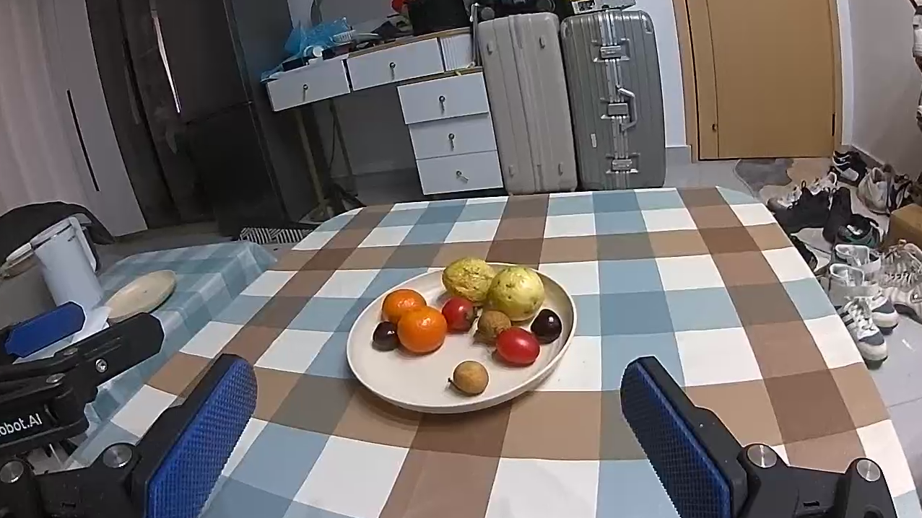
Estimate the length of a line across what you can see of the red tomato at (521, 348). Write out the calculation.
Real span ~ 3.5 cm
Edges: (499, 334), (536, 358)
Span in the image = sqrt((536 - 499)**2 + (358 - 334)**2) = 44 px
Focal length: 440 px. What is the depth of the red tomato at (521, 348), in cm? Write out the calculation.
Distance = focal length * real span / span in the image = 440 * 3.5 / 44 = 35.0 cm
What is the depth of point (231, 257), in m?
0.94
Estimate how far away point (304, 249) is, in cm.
66.4
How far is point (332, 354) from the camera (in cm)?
40.9
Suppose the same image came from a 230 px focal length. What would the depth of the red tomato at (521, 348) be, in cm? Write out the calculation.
Distance = focal length * real span / span in the image = 230 * 3.5 / 44 = 18.3 cm
